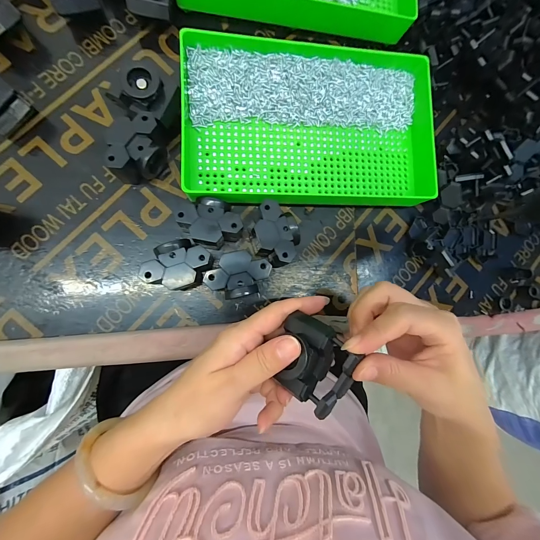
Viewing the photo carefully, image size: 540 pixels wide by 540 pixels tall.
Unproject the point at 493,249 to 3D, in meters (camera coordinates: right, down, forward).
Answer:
(0.260, -0.024, 0.314)

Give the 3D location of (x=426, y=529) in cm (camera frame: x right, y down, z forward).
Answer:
(11.7, 19.5, 20.2)

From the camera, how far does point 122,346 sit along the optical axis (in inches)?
9.55

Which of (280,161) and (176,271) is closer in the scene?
(176,271)

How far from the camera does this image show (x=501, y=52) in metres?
0.280

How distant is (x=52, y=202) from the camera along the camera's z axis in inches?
9.83

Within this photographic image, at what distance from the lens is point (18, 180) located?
245mm

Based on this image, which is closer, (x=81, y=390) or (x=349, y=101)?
(x=349, y=101)

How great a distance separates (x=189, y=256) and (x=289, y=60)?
0.706 ft

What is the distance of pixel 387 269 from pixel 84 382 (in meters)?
0.402

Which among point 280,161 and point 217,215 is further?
point 280,161

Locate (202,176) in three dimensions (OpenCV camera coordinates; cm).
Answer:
(-6.5, -9.0, 26.0)

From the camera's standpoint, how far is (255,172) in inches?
10.48

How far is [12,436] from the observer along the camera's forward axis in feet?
1.050

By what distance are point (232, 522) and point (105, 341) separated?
0.568ft

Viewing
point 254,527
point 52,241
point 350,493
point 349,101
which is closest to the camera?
point 254,527

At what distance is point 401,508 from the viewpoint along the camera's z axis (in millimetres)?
205

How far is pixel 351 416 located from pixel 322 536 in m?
0.189

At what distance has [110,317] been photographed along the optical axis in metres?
0.251

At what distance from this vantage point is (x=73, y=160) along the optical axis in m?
0.255

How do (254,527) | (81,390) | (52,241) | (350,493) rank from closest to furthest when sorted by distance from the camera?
(254,527)
(350,493)
(52,241)
(81,390)

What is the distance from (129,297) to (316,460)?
0.740 feet

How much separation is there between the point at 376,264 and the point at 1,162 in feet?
1.229
